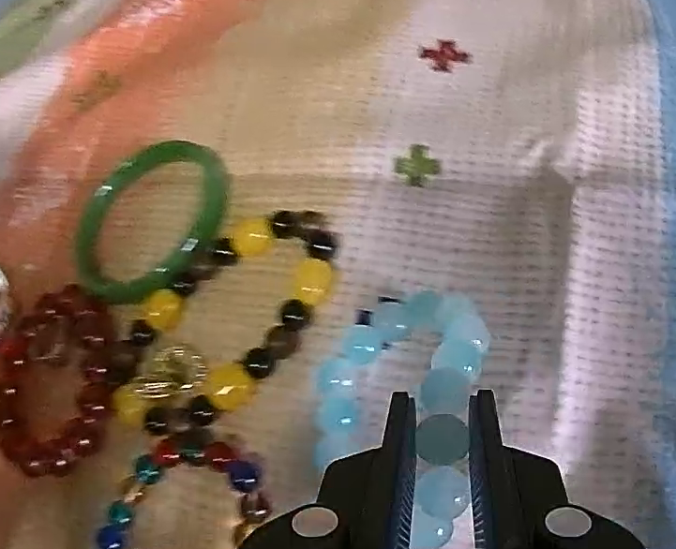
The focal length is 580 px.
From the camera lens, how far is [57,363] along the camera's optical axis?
0.207 metres

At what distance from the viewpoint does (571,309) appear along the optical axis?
0.511ft

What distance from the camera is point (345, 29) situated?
248mm

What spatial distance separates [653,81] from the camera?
183 millimetres

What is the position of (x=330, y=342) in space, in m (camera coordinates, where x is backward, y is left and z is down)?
(-0.174, 0.002, 0.020)

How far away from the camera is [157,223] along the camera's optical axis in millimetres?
224

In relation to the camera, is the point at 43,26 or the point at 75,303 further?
the point at 43,26

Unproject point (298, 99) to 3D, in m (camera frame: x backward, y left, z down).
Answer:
(-0.231, 0.018, -0.072)

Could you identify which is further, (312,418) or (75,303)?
(75,303)

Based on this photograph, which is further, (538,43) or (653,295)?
(538,43)

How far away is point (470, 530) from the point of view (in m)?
0.137

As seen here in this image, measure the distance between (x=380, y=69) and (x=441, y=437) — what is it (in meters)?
0.162

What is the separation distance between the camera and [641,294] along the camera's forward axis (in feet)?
0.497

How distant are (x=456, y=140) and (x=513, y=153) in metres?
0.021

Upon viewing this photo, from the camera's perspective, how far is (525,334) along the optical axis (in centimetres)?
15.7

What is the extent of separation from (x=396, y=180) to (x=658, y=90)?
4.08 inches

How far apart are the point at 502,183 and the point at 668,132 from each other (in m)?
0.063

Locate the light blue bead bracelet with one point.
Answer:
[360, 363]
